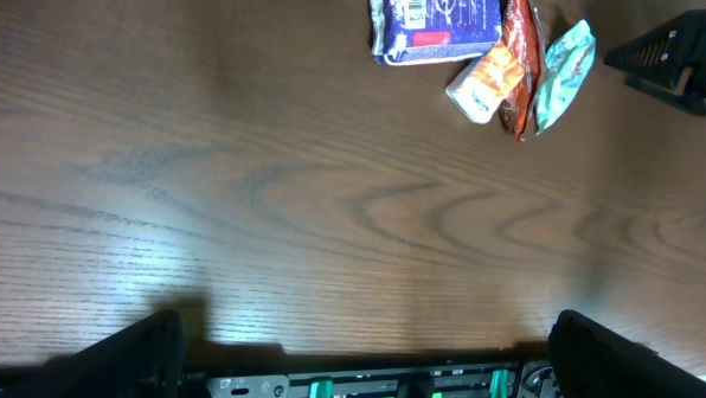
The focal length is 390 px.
Looking through the camera, point [353, 329] is about 42 cm away.
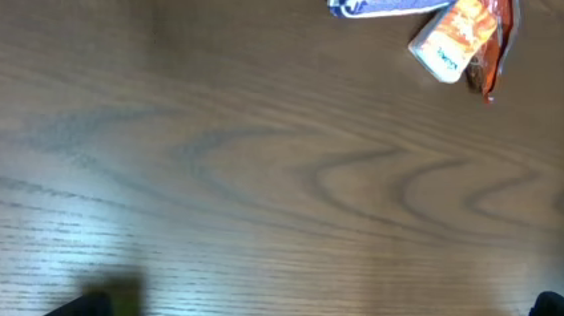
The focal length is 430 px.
Looking through the camera, point [371, 149] is about 42 cm away.
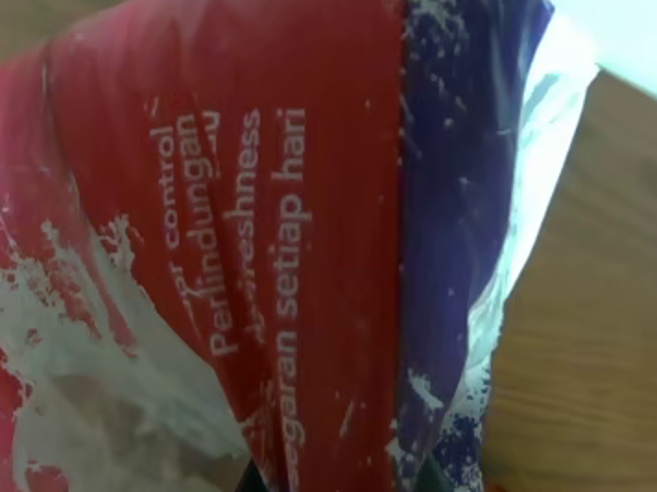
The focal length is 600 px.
Looking through the camera, point [30, 153] is about 9 cm away.
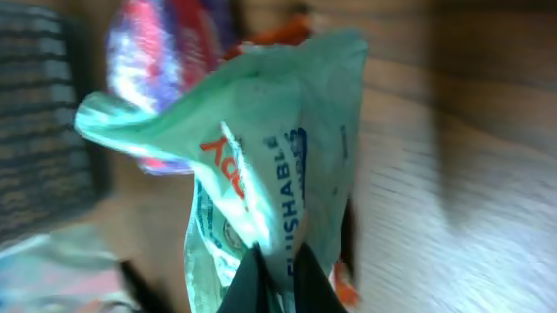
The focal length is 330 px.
Looking through the camera, point [260, 66] is about 9 cm away.
